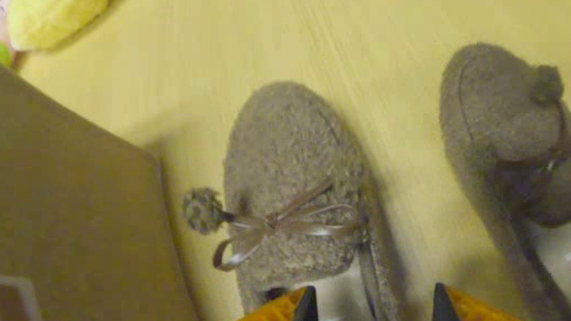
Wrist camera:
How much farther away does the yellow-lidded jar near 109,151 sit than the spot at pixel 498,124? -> no yellow-lidded jar in this image
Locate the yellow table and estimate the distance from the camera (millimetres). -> 381,29, 270 mm
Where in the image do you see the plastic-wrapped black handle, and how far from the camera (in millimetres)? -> no plastic-wrapped black handle in view
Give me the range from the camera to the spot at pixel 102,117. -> 318 mm
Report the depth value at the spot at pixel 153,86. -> 313 mm
